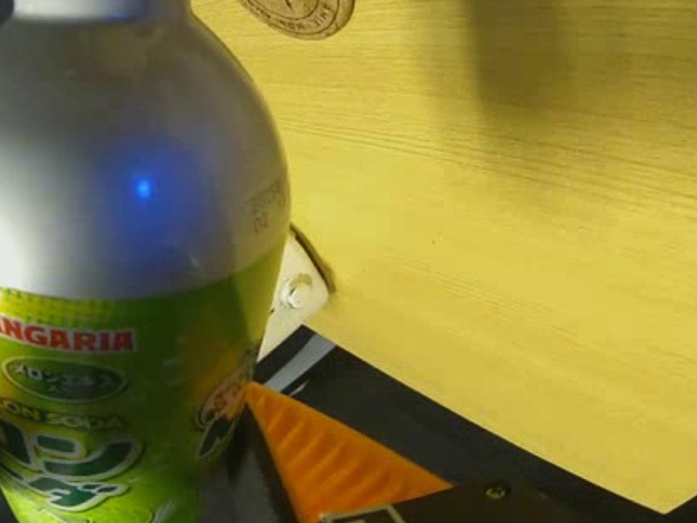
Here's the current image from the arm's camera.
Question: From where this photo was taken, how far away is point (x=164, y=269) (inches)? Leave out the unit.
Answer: 2.9

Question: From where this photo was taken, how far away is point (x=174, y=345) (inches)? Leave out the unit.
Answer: 3.3

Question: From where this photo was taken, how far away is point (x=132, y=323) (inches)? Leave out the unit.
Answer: 3.0

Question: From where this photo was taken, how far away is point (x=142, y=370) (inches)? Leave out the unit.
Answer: 3.3

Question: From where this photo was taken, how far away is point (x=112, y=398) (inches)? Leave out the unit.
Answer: 3.4

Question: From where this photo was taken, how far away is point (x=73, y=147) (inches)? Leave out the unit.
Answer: 2.5

